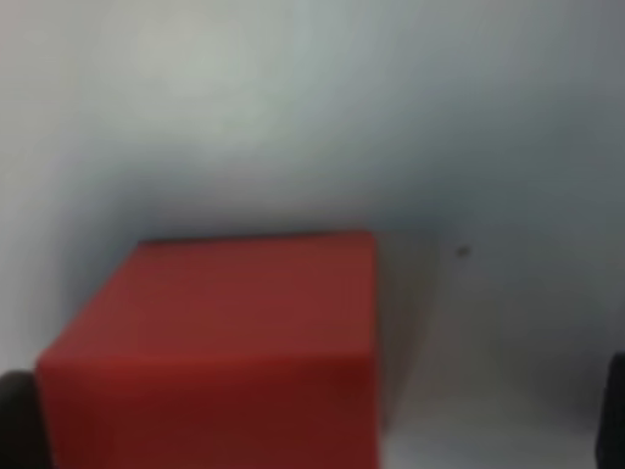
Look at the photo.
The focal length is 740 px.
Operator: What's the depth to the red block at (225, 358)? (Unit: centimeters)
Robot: 8.0
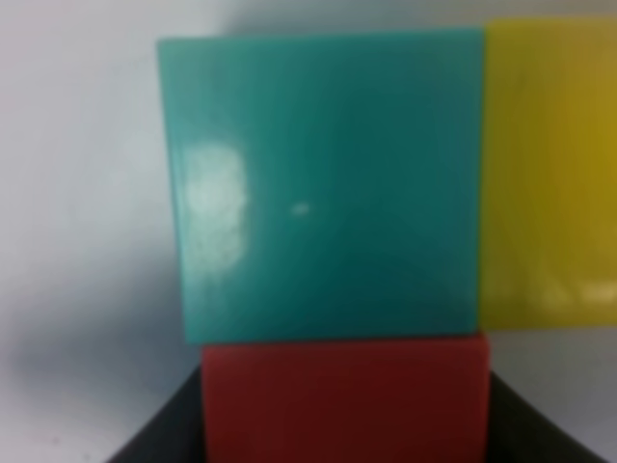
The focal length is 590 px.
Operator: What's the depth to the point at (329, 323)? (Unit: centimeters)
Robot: 9.1
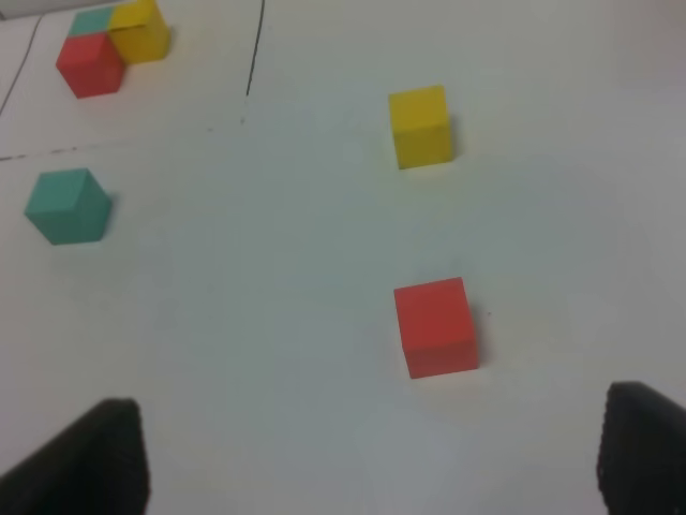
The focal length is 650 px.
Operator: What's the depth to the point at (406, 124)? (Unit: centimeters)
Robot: 45.8
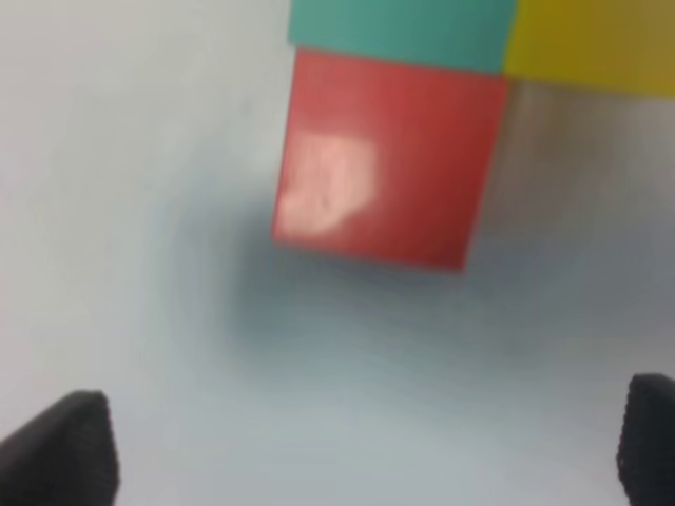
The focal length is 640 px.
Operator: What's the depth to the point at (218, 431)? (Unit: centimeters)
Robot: 18.6
